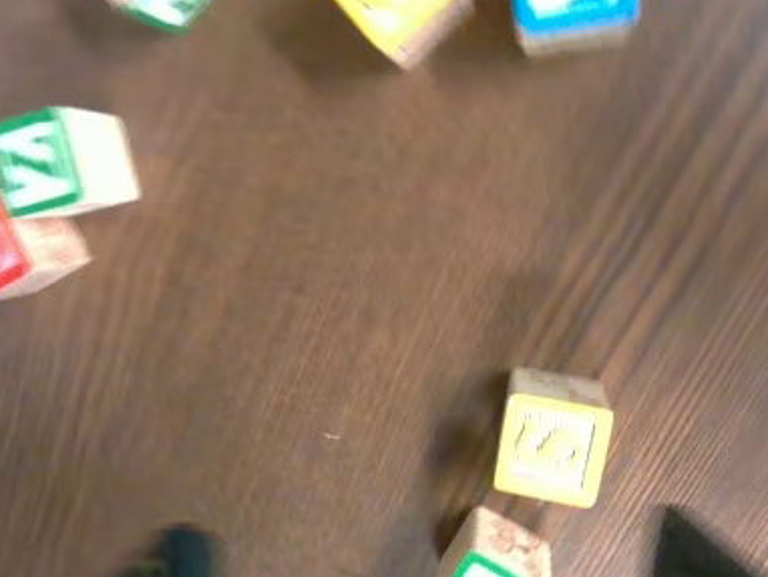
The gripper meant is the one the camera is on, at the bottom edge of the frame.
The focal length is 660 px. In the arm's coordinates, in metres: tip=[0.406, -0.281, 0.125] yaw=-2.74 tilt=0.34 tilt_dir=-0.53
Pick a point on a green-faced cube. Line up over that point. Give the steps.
Green-faced cube: pixel (57, 149)
Where the gripper would land: (486, 354)
Error right in the image ≈ -0.134 m
Error up in the image ≈ 0.066 m
Image right, in the arm's axes = (cos(yaw), sin(yaw)) = (cos(-2.74), sin(-2.74)) = (-0.920, -0.391)
Image up, in the arm's axes = (-sin(yaw), cos(yaw)) = (0.391, -0.920)
Move = error right × image right + error up × image up = -0.134 × (-0.920, -0.391) + 0.066 × (0.391, -0.920) = (0.149, -0.008) m
Goal = tip + move = (0.406, -0.281) + (0.149, -0.008) = (0.555, -0.289) m
Distance to move = √(0.149² + (-0.008)²) = 0.149 m
Lined up to begin with (within 0.02 m)? 0.149 ≥ 0.02, so no
